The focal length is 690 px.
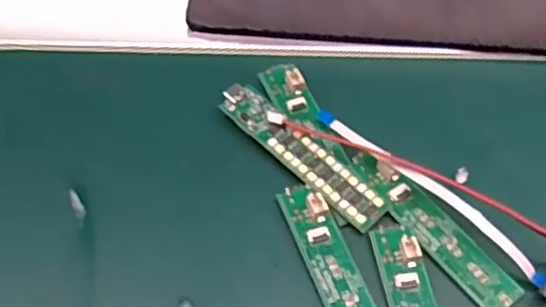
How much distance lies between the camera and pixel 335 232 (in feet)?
0.887

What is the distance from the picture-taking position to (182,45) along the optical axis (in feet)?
1.076

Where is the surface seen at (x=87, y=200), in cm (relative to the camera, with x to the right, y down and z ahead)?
(-7.4, 1.9, 27.9)

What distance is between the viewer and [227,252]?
10.55 inches

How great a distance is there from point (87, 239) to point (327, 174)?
0.321 feet

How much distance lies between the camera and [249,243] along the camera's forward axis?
27.0 centimetres

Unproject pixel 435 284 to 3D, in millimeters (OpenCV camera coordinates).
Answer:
(62, 50, 260)

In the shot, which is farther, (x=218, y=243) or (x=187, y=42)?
(x=187, y=42)

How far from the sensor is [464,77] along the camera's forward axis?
0.314 metres

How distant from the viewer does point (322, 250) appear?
0.266 m

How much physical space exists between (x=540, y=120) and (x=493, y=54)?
1.56 inches

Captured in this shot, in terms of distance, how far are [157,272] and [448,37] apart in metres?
0.174

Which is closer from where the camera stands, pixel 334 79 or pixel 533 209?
pixel 533 209

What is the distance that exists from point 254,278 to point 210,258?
19mm

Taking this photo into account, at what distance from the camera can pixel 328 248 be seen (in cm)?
26.6

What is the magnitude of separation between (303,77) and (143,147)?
7.6 cm

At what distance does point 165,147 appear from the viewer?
295 mm

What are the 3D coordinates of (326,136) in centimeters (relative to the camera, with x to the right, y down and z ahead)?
(2.3, -0.7, 29.2)

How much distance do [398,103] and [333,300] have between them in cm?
9.8

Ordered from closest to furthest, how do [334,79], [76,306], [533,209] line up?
[76,306] < [533,209] < [334,79]

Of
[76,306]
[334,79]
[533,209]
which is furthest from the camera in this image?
[334,79]

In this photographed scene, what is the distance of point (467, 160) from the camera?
292 mm

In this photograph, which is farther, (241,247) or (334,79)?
(334,79)
